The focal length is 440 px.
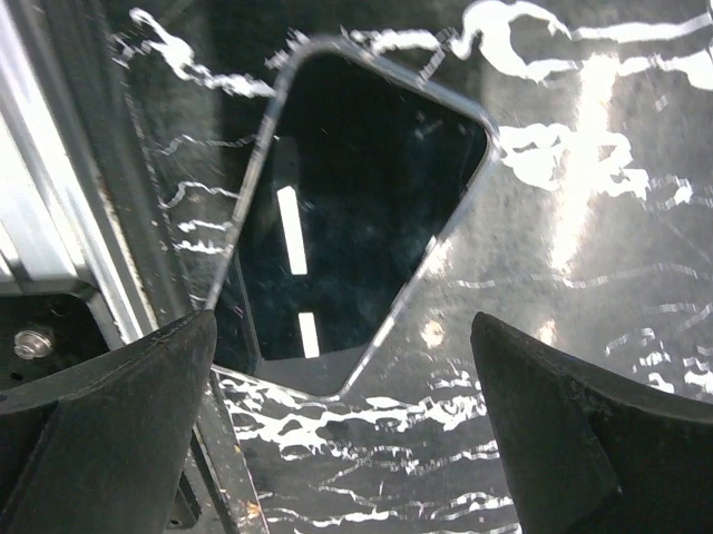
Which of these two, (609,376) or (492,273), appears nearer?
(609,376)

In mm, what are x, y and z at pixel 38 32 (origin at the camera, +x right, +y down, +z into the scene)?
(-101, -78, 141)

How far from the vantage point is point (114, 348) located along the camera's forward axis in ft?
0.684

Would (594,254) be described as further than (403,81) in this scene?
Yes

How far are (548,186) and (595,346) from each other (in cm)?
9.1

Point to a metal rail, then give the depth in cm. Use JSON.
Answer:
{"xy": [45, 223], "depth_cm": 17.7}

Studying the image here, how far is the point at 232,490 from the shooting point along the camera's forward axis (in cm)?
28.1

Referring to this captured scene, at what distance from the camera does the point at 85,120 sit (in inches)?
6.10

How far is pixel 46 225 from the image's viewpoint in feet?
0.581

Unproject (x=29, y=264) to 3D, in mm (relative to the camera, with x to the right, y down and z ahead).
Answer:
(-139, -3, 187)

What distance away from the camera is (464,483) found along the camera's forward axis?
268mm

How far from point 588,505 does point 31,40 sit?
7.88 inches

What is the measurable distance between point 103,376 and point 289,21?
0.377ft

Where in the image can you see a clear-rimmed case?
[357,213]

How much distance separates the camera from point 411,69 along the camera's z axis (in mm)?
143

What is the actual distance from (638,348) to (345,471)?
17.3 cm

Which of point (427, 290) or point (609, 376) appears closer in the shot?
point (609, 376)

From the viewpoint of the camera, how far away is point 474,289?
190 mm

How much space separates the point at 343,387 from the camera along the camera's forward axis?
22.4 centimetres
